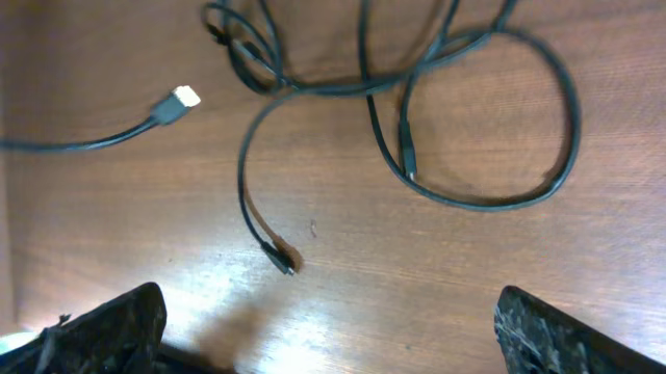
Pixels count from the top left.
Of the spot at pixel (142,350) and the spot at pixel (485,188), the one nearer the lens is the spot at pixel (142,350).
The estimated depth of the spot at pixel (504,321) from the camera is 3.6 inches.
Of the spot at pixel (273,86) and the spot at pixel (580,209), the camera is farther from the spot at pixel (273,86).
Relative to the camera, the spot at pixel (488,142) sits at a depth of 9.9 inches.
